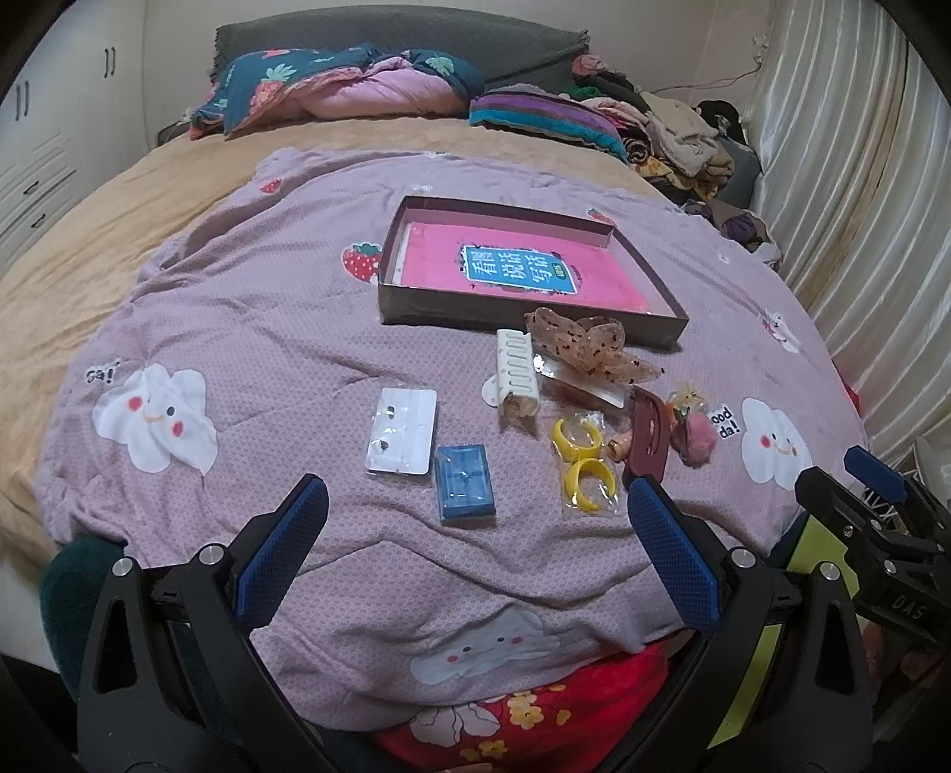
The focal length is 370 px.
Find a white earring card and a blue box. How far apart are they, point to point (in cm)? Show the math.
White earring card: at (400, 431), depth ≈ 23.2 cm
Blue box: at (466, 483), depth ≈ 20.0 cm
Gap in the image plane ≈ 5.0 cm
Depth gap = 23.2 - 20.0 = 3.2 cm
Distance = √(gap in the image plane² + depth gap²) = √(5.0² + 3.2²) = 5.9 cm
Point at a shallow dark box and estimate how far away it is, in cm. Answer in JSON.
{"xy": [523, 308], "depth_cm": 29.9}
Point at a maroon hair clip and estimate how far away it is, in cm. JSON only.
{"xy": [649, 436], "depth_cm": 24.9}
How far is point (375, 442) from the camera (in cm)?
22.6
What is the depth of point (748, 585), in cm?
5.1
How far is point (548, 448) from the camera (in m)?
0.250
